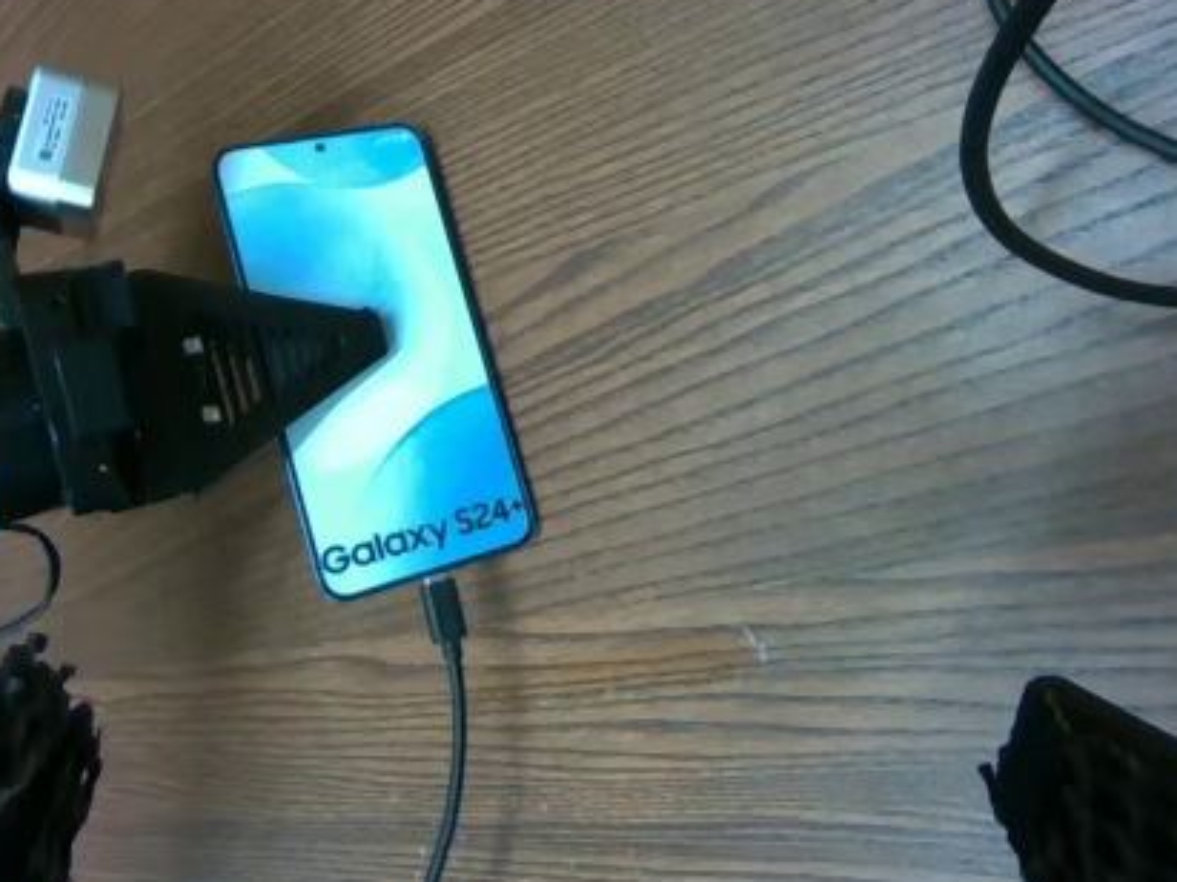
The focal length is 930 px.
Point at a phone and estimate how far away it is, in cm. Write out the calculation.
Pixel: (408, 471)
Opposite edges: (314, 137), (433, 571)
Span in pixels = sqrt((433 - 314)**2 + (571 - 137)**2) = 450 px
Physical span ~ 15.9 cm
Distance from the camera = focal length * physical span / span in pixels = 930 * 15.9 / 450 = 32.9 cm
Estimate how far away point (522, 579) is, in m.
0.33
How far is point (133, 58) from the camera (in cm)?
43.2
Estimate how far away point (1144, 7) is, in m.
0.23
